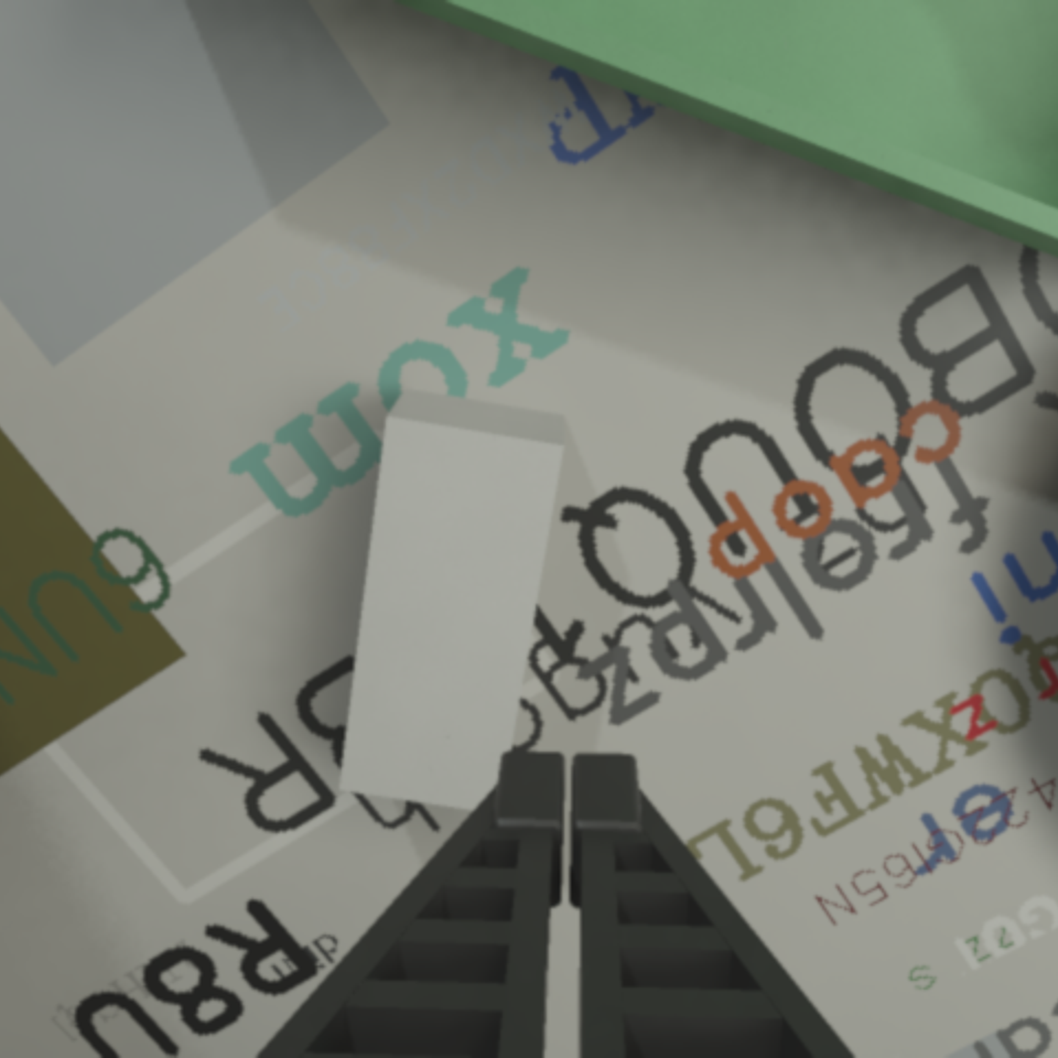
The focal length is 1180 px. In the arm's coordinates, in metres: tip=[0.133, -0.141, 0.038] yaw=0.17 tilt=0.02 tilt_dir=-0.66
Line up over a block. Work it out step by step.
Block: pixel (450, 596)
Going straight down, the gripper lands at: (567, 506)
Gap right in the image ≈ -0.023 m
Gap up in the image ≈ -0.011 m
Image right, in the arm's axes = (cos(yaw), sin(yaw)) = (cos(0.17), sin(0.17)) = (0.986, 0.169)
Image up, in the arm's axes = (-sin(yaw), cos(yaw)) = (-0.169, 0.986)
Move = gap right · image right + gap up · image up = -0.023 · (0.986, 0.169) + (-0.011) · (-0.169, 0.986) = (-0.021, -0.015) m
Goal = tip + move = (0.133, -0.141) + (-0.021, -0.015) = (0.112, -0.156) m
Distance to move = √((-0.021)² + (-0.015)²) = 0.026 m
Lined up before the move (within 0.02 m)? 0.026 ≥ 0.02, so no
